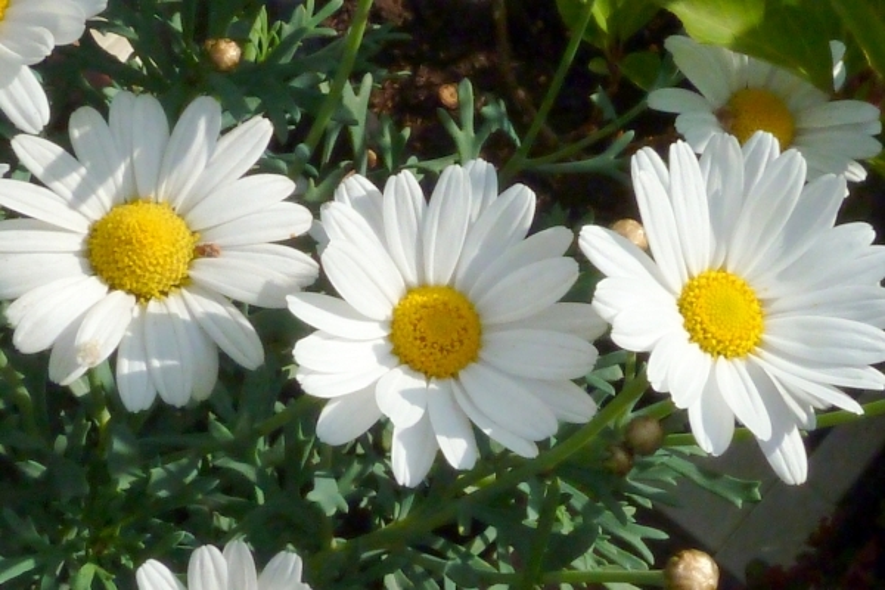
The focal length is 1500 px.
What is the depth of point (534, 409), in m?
0.238
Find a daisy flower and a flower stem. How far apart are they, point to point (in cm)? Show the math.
Daisy flower: pixel (446, 320), depth ≈ 25.0 cm
Flower stem: pixel (506, 480), depth ≈ 25.7 cm
Gap in the image plane ≈ 2.9 cm
Depth gap = 25.7 - 25.0 = 0.7 cm
Total distance = √(gap in the image plane² + depth gap²) = √(2.9² + 0.7²) = 3.0 cm
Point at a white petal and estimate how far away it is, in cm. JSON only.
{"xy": [446, 224], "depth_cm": 24.8}
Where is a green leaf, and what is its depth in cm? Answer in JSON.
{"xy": [717, 481], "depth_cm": 29.2}
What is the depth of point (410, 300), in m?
0.251
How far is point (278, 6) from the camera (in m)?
0.368
